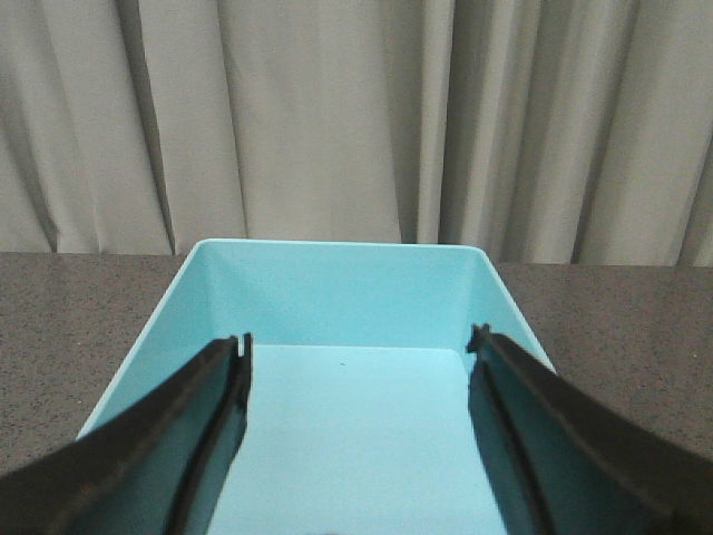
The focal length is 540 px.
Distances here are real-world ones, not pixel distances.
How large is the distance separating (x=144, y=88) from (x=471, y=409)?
571 mm

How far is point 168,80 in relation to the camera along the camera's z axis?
0.564 meters

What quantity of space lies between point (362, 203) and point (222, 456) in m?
0.552

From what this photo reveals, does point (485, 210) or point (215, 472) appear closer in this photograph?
point (215, 472)

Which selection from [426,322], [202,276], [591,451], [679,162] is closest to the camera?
[591,451]

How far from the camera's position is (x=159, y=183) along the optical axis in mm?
633

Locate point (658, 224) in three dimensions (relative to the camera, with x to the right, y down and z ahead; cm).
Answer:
(37.1, -2.2, 67.8)

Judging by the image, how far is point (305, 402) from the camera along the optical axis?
42.5cm

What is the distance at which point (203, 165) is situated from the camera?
0.608 m

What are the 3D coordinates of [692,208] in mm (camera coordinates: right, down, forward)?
(414, -42, 681)

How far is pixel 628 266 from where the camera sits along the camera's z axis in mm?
696

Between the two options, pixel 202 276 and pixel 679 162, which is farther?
pixel 679 162

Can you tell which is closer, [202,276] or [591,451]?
[591,451]

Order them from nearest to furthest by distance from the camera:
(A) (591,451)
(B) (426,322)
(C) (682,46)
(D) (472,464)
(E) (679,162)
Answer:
(A) (591,451)
(D) (472,464)
(B) (426,322)
(C) (682,46)
(E) (679,162)

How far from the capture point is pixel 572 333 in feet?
1.784

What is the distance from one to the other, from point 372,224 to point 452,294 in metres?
0.205

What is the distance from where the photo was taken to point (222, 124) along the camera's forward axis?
0.595 m

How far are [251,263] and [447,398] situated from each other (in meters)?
0.195

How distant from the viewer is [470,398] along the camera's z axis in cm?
11.9

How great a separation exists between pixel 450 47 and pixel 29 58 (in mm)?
442

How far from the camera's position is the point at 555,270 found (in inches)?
26.75

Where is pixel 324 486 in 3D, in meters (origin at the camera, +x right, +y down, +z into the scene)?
(-0.021, 0.157, 0.354)

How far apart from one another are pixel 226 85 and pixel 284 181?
4.88 inches
